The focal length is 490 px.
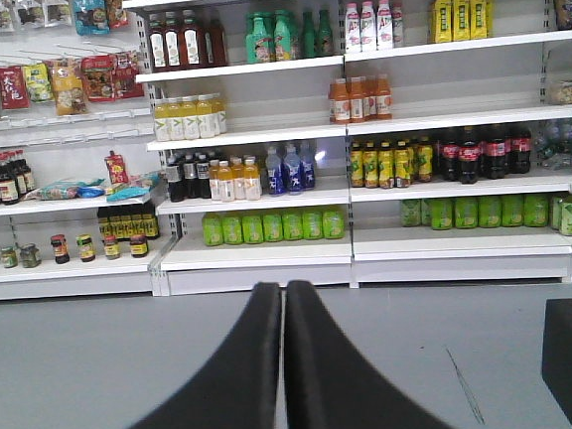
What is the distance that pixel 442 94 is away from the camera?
2.228 meters

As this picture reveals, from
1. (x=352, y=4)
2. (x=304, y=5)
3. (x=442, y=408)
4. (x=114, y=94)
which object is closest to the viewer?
(x=442, y=408)

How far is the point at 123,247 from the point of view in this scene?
8.066ft

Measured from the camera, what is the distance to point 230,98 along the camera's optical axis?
231.4 centimetres

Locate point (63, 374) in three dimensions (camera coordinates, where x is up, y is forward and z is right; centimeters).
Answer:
(-56.7, 176.3, -78.8)

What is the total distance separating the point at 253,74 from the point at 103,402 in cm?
148.1

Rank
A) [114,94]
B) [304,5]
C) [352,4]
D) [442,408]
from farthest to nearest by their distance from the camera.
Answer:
1. [114,94]
2. [304,5]
3. [352,4]
4. [442,408]

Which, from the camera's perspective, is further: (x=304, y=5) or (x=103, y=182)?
(x=103, y=182)

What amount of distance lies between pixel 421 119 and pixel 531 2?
673 mm

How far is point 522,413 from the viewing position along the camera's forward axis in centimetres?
139.9

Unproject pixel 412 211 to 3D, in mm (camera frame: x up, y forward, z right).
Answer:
(16, 2345, 600)

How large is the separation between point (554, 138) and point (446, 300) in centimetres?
88.9

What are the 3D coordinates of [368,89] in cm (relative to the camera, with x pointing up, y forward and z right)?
(54.4, 212.6, 36.0)

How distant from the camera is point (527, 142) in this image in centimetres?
210.7

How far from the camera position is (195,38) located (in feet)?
6.519

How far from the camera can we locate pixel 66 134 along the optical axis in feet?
8.037

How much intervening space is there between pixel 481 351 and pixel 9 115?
2371 millimetres

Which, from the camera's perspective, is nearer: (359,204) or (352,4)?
(352,4)

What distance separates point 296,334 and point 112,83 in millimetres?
2476

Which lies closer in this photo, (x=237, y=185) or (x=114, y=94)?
(x=237, y=185)

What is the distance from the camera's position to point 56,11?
7.424 feet

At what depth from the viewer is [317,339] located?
0.089 meters

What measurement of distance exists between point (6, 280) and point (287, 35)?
169.7cm
